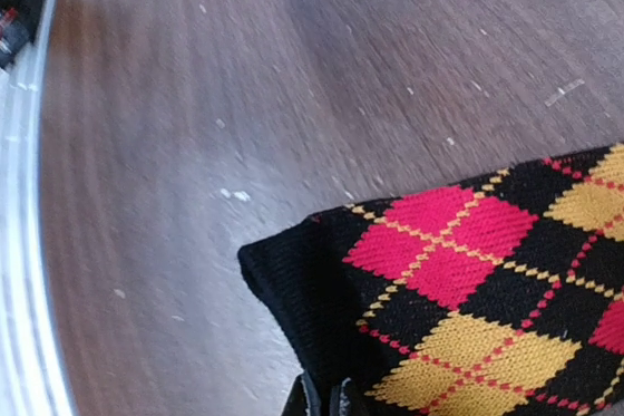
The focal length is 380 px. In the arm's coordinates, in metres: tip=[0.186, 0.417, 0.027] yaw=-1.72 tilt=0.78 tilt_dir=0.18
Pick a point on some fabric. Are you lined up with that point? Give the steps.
Fabric: pixel (494, 307)
Where the gripper would land, going straight down: (339, 380)
Gap right in the image ≈ 0.046 m
Gap up in the image ≈ 0.020 m
Image right, in the arm's axes = (cos(yaw), sin(yaw)) = (cos(-1.72), sin(-1.72)) = (-0.149, -0.989)
Image up, in the arm's axes = (-sin(yaw), cos(yaw)) = (0.989, -0.149)
Move = gap right × image right + gap up × image up = 0.046 × (-0.149, -0.989) + 0.020 × (0.989, -0.149) = (0.013, -0.048) m
New position = tip + move = (0.186, 0.417) + (0.013, -0.048) = (0.199, 0.369) m
Distance to move = √(0.013² + (-0.048)²) = 0.050 m
Lined up (within 0.02 m)? 0.050 ≥ 0.02, so no
